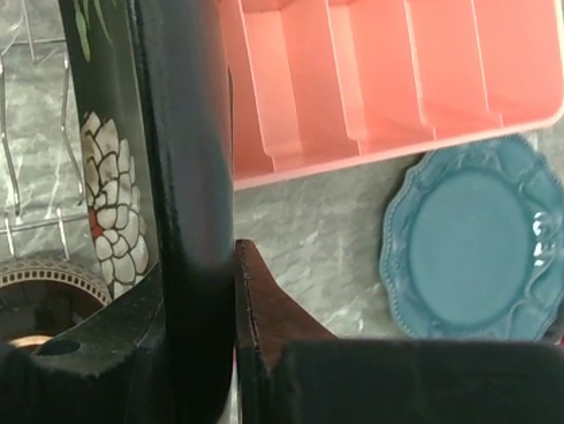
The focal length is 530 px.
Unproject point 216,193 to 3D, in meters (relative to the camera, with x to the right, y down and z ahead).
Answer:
(-0.012, -0.004, 0.099)

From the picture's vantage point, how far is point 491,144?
1.502ft

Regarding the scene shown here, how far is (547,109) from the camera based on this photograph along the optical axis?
406 millimetres

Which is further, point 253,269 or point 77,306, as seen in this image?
point 77,306

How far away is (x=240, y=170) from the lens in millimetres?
323

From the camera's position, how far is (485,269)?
0.480m

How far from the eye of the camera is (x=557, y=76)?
0.401m

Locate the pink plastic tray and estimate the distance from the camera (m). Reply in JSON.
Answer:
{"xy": [372, 41], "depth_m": 0.396}

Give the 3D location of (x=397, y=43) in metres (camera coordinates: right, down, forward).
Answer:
(0.080, -0.117, 0.370)

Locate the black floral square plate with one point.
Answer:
[109,175]

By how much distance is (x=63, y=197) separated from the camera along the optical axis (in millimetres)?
335

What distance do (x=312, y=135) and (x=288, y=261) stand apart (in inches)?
3.84

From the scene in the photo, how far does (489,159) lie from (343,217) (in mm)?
142

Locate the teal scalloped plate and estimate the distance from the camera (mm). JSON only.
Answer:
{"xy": [478, 236], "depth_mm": 475}

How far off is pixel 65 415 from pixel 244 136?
0.295 metres

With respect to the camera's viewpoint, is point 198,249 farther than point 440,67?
No

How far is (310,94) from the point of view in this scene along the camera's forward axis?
0.378m

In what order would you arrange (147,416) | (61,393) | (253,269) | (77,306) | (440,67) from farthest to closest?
(440,67)
(77,306)
(253,269)
(147,416)
(61,393)

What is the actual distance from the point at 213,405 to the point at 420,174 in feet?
1.134

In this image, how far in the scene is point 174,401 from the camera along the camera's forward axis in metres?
0.096
